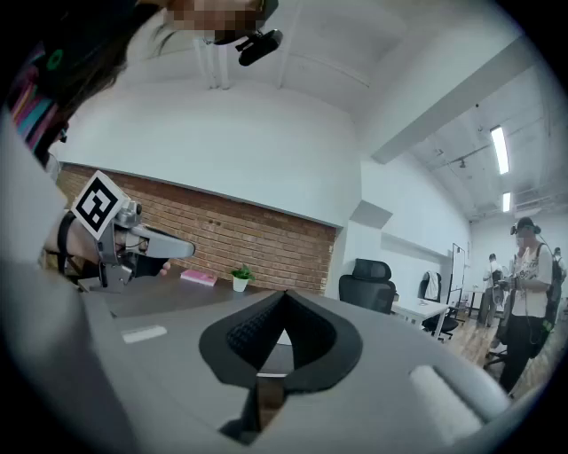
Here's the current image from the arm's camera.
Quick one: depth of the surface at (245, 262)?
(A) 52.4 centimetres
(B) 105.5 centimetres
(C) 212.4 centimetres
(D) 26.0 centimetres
(B) 105.5 centimetres
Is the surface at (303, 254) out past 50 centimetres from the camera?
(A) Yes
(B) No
(A) Yes
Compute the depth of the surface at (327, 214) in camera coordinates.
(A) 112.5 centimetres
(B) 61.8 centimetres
(A) 112.5 centimetres
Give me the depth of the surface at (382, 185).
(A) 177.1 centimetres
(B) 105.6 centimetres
(B) 105.6 centimetres
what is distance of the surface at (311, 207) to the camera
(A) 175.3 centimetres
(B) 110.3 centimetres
(B) 110.3 centimetres
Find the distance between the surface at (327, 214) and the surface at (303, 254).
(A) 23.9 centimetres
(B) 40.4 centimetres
(B) 40.4 centimetres
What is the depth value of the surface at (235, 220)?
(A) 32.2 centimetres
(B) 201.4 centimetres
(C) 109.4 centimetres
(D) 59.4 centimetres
(C) 109.4 centimetres
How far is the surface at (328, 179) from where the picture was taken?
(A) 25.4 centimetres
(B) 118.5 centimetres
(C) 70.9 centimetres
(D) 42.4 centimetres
(B) 118.5 centimetres
